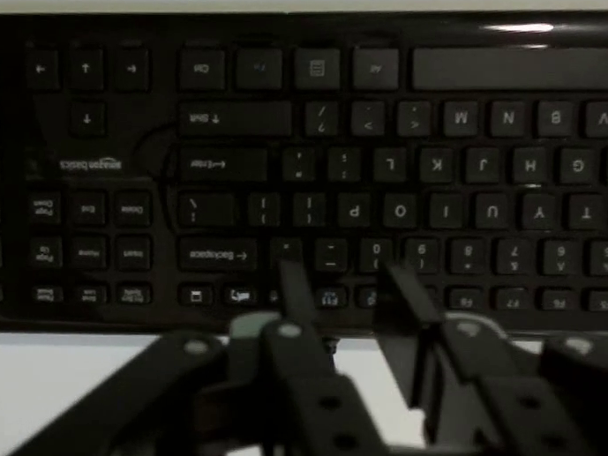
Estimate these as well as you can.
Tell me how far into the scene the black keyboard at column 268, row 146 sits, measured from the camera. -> 0.272 m.
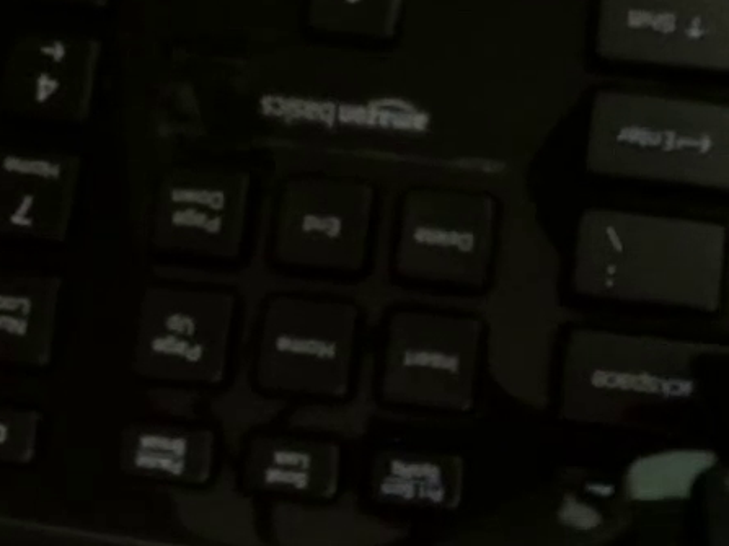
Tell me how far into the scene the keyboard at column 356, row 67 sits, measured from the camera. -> 0.192 m.
